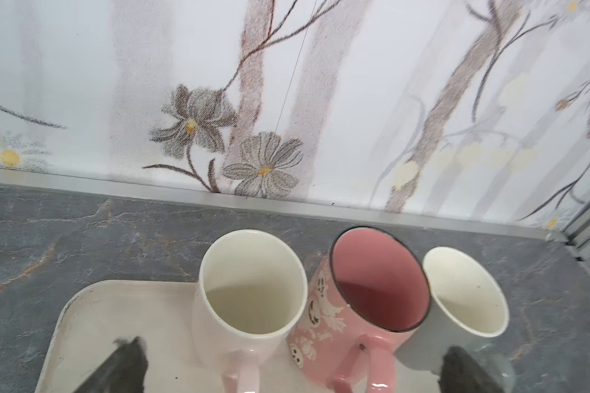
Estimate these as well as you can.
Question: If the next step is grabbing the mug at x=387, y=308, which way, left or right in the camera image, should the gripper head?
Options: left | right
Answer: right

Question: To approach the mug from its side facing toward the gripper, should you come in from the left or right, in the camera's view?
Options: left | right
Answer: left

